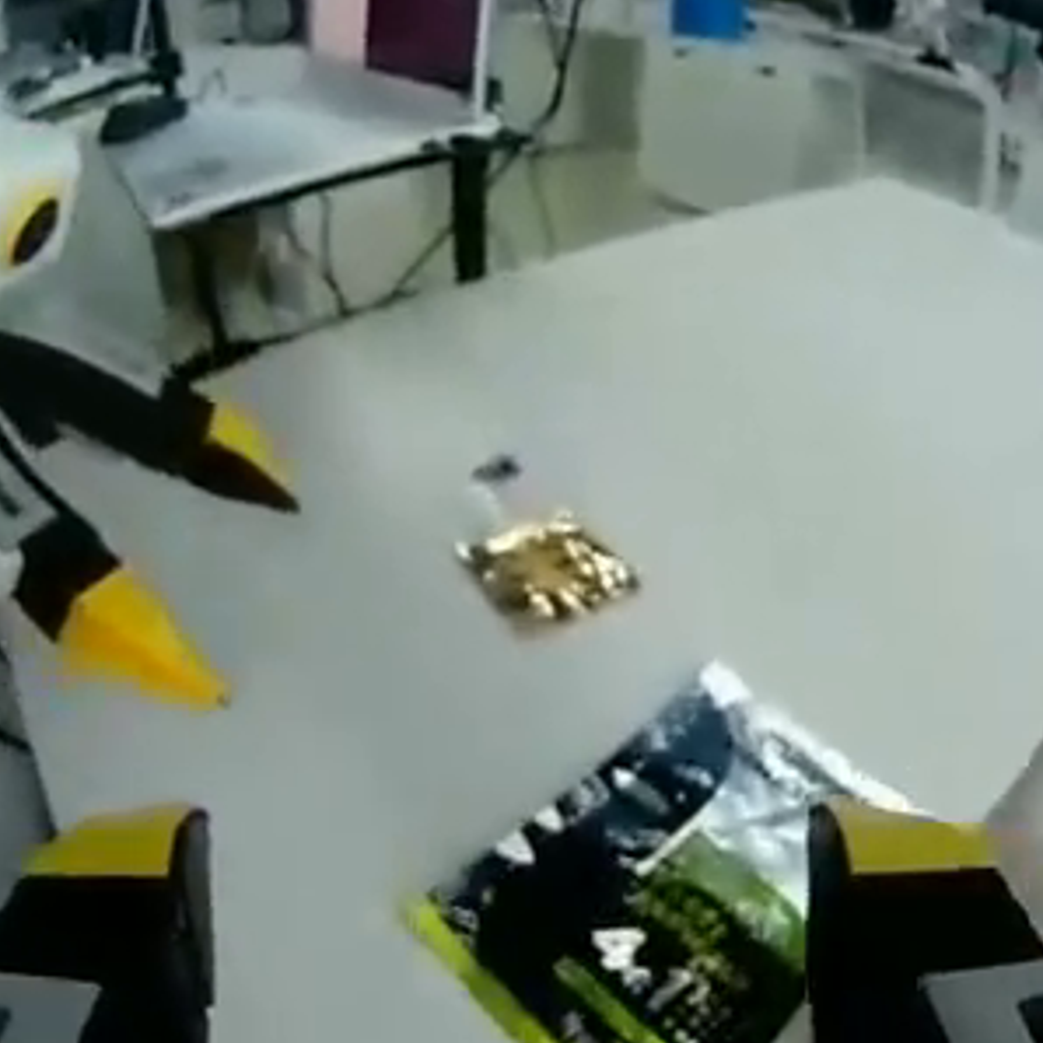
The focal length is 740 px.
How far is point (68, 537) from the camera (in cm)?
17.8
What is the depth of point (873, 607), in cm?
32.1
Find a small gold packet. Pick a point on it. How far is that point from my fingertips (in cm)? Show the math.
Where the fingertips would meet: at (575, 793), depth ≈ 12.8 cm
Small gold packet: at (544, 572), depth ≈ 34.3 cm
Forward = object depth - fingertip depth = 34.3 - 12.8 = 21.5 cm
Right of the fingertips ≈ 0.3 cm
Down from the fingertips ≈ -1.7 cm
Distance = √(forward² + right² + down²) = √(21.5² + 0.3² + (-1.7)²) = 21.6 cm
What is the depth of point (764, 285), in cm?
60.0
